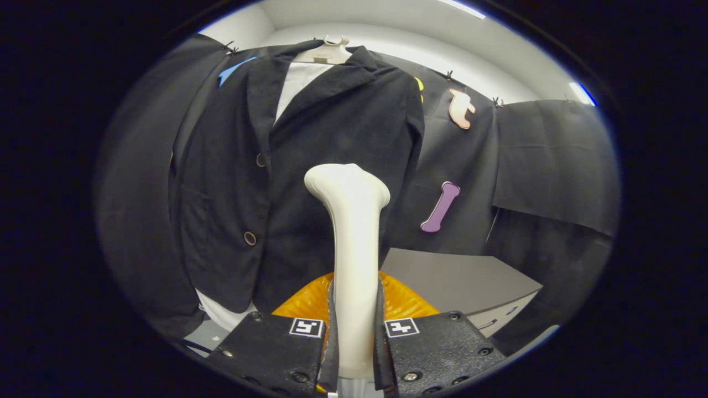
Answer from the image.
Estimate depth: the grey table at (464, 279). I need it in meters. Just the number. 0.338
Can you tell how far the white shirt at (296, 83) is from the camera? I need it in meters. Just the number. 0.212
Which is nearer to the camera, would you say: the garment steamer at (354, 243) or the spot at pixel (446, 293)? garment steamer at (354, 243)
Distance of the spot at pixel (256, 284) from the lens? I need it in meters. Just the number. 0.228
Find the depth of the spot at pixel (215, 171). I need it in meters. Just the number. 0.203
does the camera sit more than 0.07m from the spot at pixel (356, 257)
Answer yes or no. Yes.
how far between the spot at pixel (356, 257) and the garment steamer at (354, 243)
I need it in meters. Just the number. 0.011
